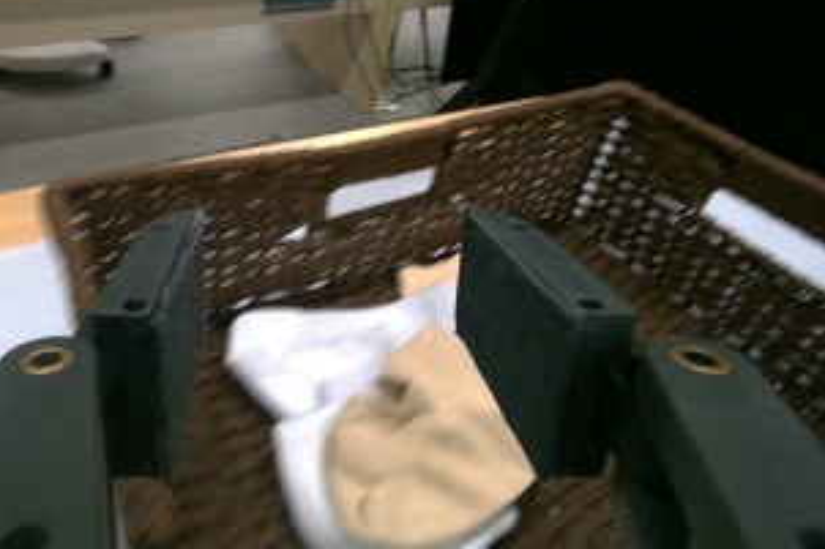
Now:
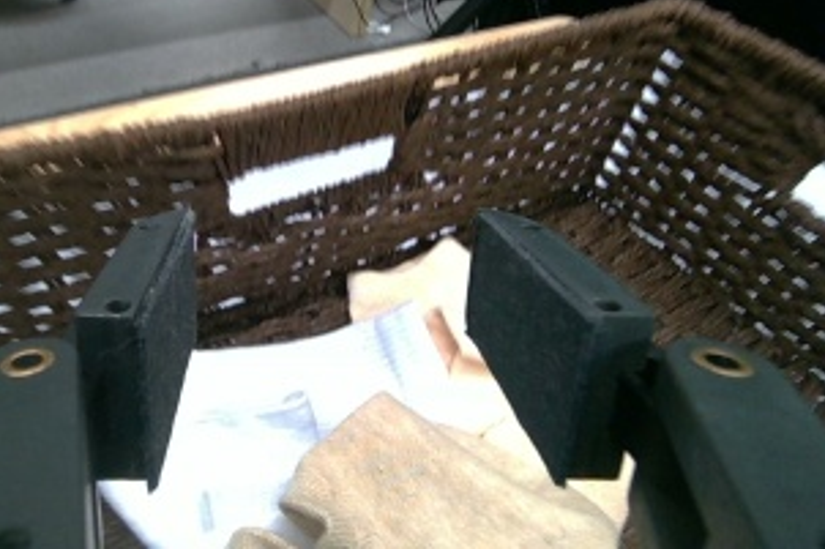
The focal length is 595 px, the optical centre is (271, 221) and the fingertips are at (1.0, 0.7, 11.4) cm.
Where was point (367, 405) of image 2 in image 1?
[427, 328]
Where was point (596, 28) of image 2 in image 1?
[566, 100]
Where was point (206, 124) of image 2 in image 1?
[323, 152]
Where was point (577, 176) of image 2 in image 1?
[561, 207]
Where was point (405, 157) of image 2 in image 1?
[440, 183]
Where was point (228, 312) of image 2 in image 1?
[316, 292]
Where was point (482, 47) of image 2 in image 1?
[491, 111]
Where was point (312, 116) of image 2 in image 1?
[384, 151]
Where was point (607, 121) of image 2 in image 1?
[580, 166]
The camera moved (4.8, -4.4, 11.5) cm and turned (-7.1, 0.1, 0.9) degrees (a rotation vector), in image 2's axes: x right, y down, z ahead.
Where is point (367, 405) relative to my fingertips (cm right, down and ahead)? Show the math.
In image 1: (427, 328)
Lens distortion: small
Corrected for the turn = (427, 328) rotated by (7.1, -0.1, -0.9) degrees = (425, 251)
Parallax in y = 251 - 405 = -154 px
Pixels from centre = 251 - 221 = 30 px
Depth = (focal length * move down - pixels from centre * move ahead) / parallax = (595 * (-4.4) - 30 * 11.5) / (-154) = (-2618 - 345) / (-154) = -2963 / (-154) = 19.2 cm
Right of the camera = (x - centre x) * depth / focal length = (367 - 271) * 19.2 / 595 = 3.1 cm
Down from the camera = (y - centre y) * depth / focal length = (405 - 221) * 19.2 / 595 = 5.9 cm
From the fingertips = (right, down, depth) - fingertips = (3.1, 5.9, 19.2) - (1.0, 0.7, 11.4) = (2.1, 5.2, 7.8) cm
Between the fingers? no
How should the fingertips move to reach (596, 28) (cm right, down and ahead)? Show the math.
In image 1: (566, 100)
Lens distortion: small
Corrected for the turn = (566, 100) rotated by (7.1, -0.1, -0.9) degrees = (572, 16)
Parallax in x = 572 - 596 = -24 px
Pixels from centre = 572 - 271 = 301 px
Depth = (focal length * move right - pixels from centre * move ahead) / parallax = (595 * 4.8 - 301 * 11.5) / (-24) = (2856 - 3461.5) / (-24) = -605.5 / (-24) = 25.2 cm
Right of the camera ≈ 13.9 cm
Down from the camera ≈ -8.3 cm
From the fingertips = (right, down, depth) - fingertips = (13.9, -8.3, 25.2) - (1.0, 0.7, 11.4) = (12.9, -9.0, 13.8) cm
Between the fingers? no
